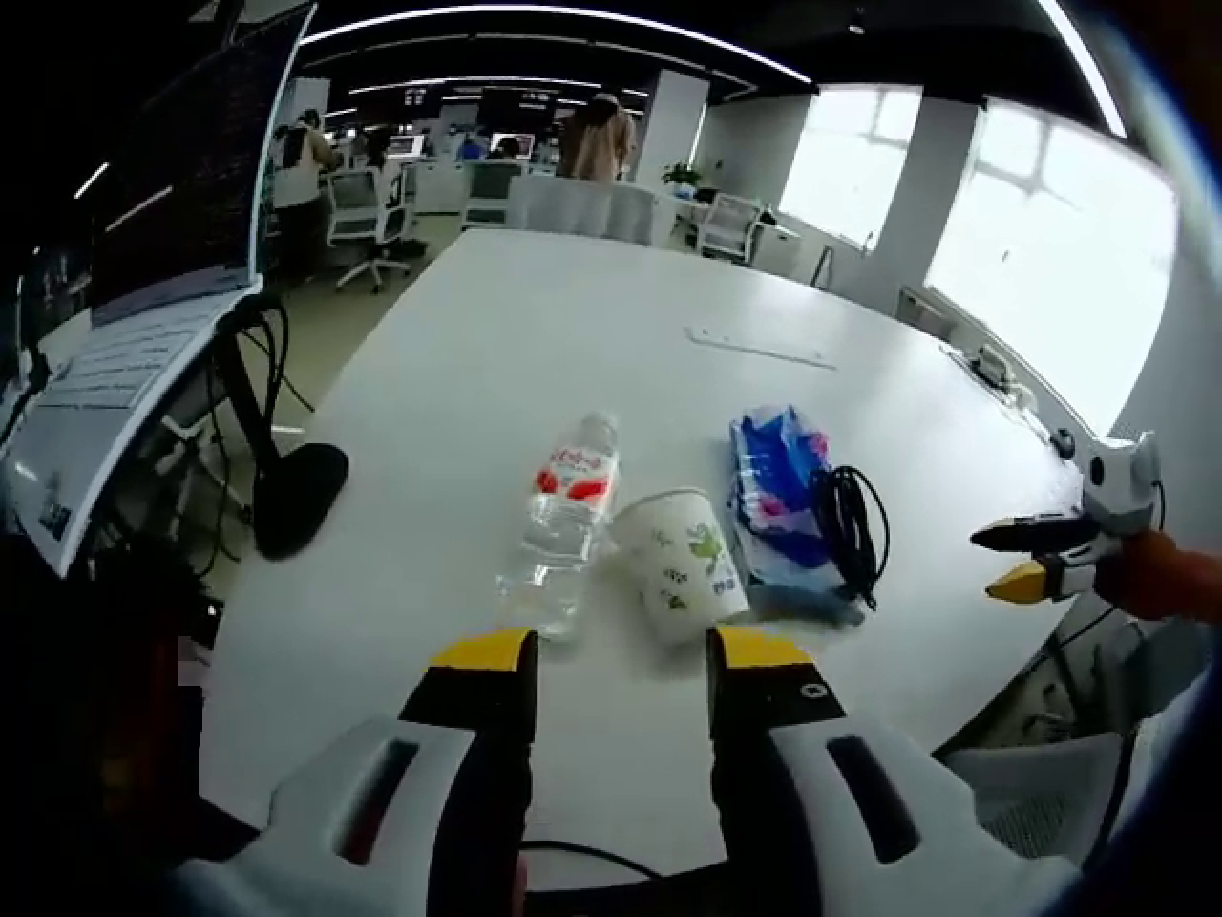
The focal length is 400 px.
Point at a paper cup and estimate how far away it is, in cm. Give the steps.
Location: (673, 543)
Edges: (638, 583), (726, 542)
Size in pixels = sqrt((726 - 638)^2 + (583 - 542)^2) = 97 px
Physical size ≈ 5.5 cm
Depth = focal length * physical size / size in pixels = 400 * 5.5 / 97 = 22.7 cm
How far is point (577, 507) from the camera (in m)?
0.226
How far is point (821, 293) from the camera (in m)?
1.128
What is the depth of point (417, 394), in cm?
35.3
